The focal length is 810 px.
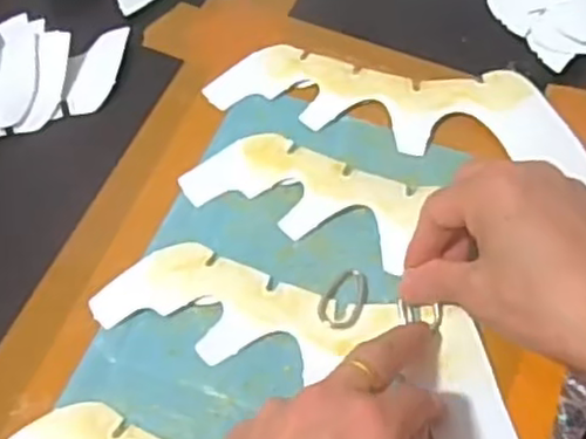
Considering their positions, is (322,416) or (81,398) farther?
(81,398)

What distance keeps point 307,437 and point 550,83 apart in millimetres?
276

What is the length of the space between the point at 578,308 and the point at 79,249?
0.250 metres

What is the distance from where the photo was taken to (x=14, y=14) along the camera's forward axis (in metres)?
0.509

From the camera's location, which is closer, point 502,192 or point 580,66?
point 502,192

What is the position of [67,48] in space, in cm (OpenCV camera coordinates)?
(-13.2, -10.0, 47.5)

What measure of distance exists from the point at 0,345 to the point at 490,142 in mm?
273

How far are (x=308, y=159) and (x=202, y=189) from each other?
0.196 ft

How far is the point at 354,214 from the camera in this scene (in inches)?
16.74

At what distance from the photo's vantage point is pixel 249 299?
400 millimetres

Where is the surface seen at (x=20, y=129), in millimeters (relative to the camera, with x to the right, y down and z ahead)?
(-154, -51, 465)

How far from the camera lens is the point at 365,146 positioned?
44.9 centimetres

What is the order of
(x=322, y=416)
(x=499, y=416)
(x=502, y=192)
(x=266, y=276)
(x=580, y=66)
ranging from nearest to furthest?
(x=322, y=416)
(x=502, y=192)
(x=499, y=416)
(x=266, y=276)
(x=580, y=66)

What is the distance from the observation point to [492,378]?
37.8 cm

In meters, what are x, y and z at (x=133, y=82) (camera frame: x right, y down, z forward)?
(-0.095, -0.082, 0.483)

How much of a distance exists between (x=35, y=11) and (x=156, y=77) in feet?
0.316

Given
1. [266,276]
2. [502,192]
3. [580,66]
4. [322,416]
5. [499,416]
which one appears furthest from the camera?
[580,66]

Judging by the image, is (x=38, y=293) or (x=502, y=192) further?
(x=38, y=293)

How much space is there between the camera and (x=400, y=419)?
30.0 centimetres

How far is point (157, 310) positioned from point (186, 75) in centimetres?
15.4

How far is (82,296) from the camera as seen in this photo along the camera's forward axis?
412 mm

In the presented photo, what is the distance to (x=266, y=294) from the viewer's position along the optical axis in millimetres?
402

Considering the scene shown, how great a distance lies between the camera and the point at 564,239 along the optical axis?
0.317 metres
